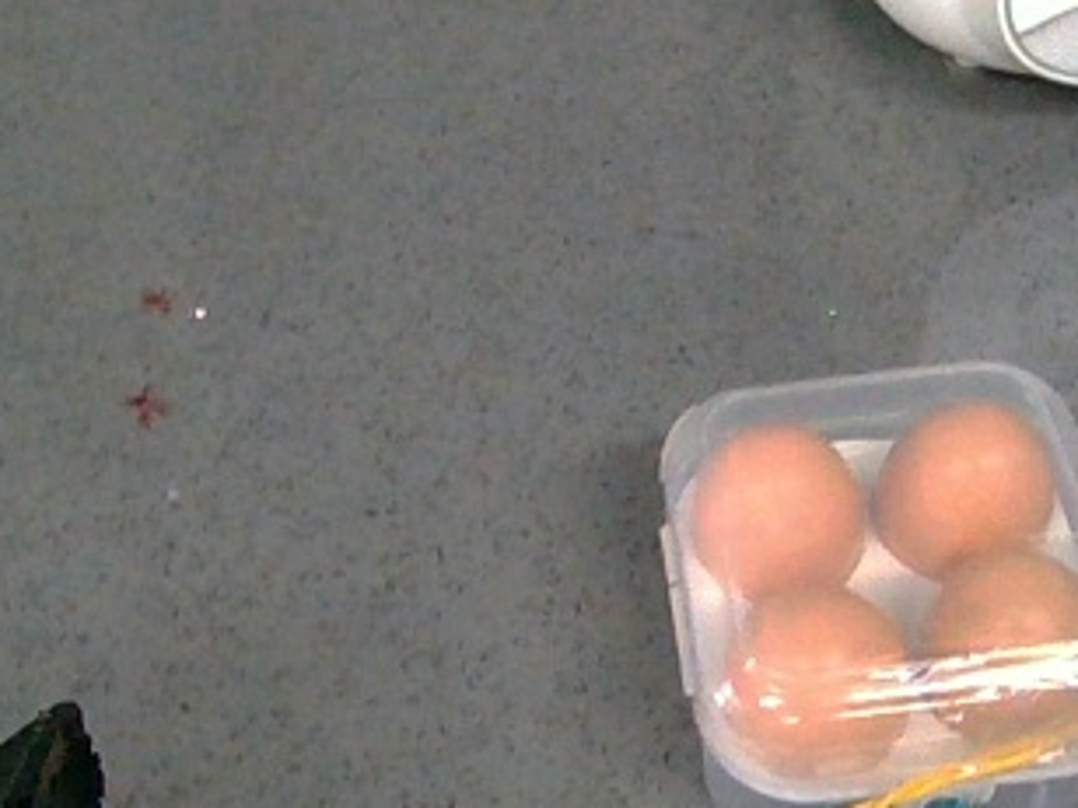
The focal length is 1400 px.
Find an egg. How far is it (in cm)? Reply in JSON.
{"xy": [967, 487], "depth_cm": 32.8}
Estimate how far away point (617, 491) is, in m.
0.405
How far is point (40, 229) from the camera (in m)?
0.501
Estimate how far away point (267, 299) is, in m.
0.469
